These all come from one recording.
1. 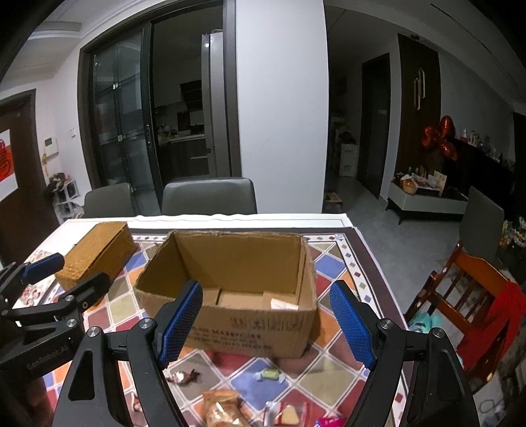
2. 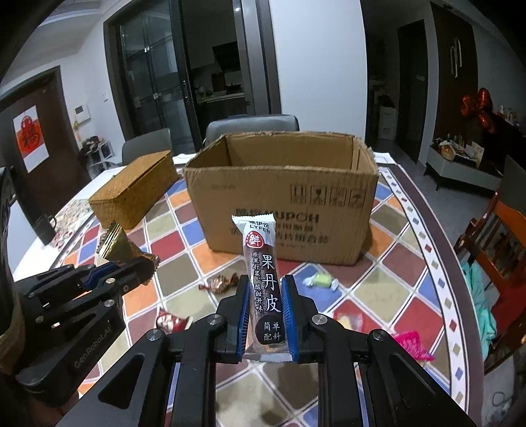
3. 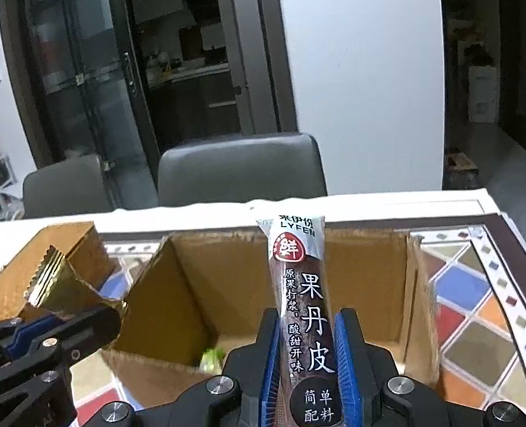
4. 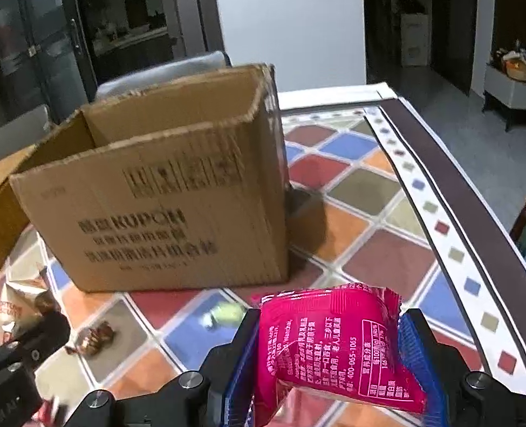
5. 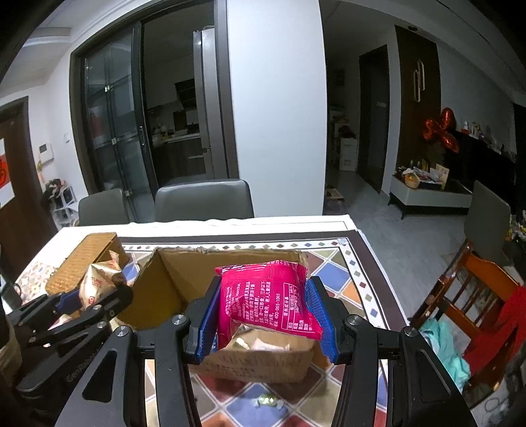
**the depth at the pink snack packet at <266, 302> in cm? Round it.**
9 centimetres

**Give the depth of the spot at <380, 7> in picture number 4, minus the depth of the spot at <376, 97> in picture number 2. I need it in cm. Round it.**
43 centimetres

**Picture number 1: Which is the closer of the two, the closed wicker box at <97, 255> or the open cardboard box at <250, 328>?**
the open cardboard box

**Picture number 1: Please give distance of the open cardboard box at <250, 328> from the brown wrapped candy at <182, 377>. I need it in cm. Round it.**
15 centimetres

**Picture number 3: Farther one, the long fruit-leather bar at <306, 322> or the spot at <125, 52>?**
the spot at <125, 52>

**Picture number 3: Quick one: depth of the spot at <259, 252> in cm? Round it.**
31 centimetres

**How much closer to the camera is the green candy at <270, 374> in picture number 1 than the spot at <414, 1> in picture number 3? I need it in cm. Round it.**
75 centimetres

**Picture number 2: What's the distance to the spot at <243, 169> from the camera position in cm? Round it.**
21 centimetres

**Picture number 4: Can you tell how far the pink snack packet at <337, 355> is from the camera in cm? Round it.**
8 centimetres

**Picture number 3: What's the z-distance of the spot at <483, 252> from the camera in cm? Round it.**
42 centimetres

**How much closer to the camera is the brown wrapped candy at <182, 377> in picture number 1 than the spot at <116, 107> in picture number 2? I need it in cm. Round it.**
106 centimetres

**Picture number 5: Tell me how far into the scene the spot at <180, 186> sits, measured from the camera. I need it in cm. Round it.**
67 centimetres

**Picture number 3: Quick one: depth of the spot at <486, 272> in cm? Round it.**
39 centimetres

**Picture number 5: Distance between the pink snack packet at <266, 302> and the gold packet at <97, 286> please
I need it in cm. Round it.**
14 centimetres

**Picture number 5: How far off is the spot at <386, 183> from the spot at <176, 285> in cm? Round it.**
260 centimetres

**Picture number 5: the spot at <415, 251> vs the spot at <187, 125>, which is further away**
the spot at <187, 125>

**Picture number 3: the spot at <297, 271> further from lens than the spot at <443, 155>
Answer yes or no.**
no

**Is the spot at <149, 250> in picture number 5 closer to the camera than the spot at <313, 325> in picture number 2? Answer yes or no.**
no

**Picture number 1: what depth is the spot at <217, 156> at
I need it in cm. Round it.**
150 centimetres

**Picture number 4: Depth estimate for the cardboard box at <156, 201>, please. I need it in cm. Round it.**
22 centimetres

